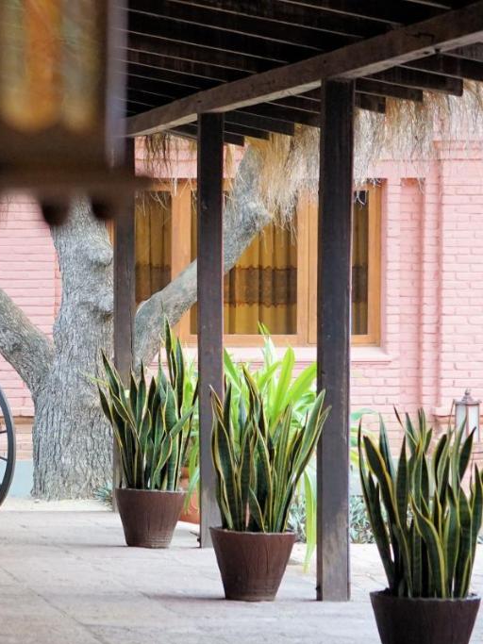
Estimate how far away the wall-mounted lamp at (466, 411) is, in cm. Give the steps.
Edge pixels: (469, 390), (468, 430)
True size ~ 30.8 cm
Apparent size = sqrt((469 - 468)**2 + (430 - 390)**2) = 40 px
Focal length ~ 3210 px
Depth = focal length * true size / apparent size = 3210 * 30.8 / 40 = 2471.7 cm
